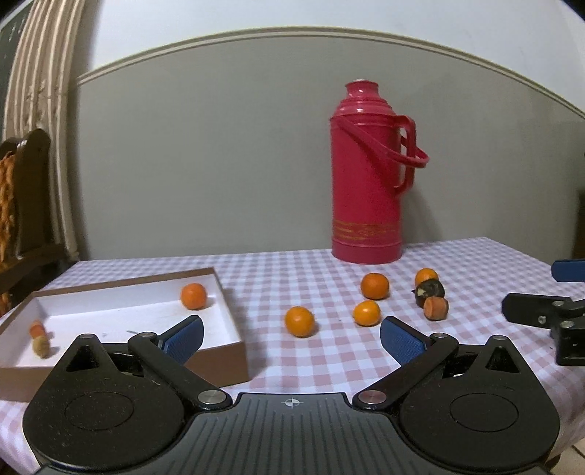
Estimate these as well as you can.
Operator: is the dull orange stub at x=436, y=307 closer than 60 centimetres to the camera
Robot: yep
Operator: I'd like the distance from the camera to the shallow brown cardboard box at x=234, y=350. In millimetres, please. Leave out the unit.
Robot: 216
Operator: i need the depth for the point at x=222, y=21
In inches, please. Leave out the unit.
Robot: 20
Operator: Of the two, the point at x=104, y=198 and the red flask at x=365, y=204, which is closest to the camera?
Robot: red flask at x=365, y=204
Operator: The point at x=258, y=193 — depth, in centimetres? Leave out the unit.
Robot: 63
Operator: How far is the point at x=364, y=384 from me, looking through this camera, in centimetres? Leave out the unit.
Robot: 22
